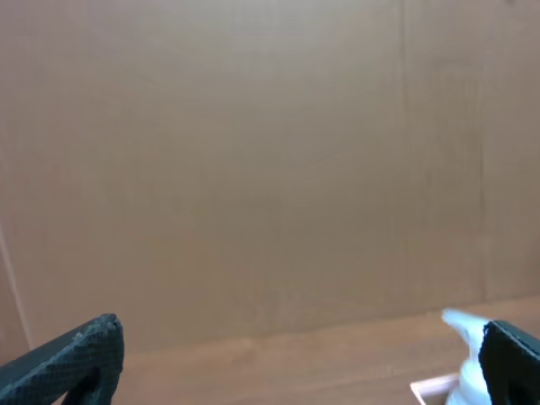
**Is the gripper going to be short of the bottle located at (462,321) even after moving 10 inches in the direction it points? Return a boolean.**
false

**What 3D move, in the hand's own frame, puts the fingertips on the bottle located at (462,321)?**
right by 5.5 inches; down by 6.3 inches; forward by 6.7 inches

